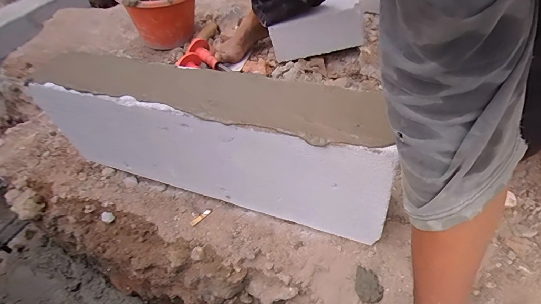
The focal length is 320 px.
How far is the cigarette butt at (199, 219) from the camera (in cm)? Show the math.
Opposite edges: (190, 225), (211, 210)
Actual size: about 4.5 cm
Apparent size = sqrt((211 - 190)^2 + (225 - 210)^2) = 26 px
Distance from the camera = focal length * actual size / apparent size = 320 * 4.5 / 26 = 55.4 cm
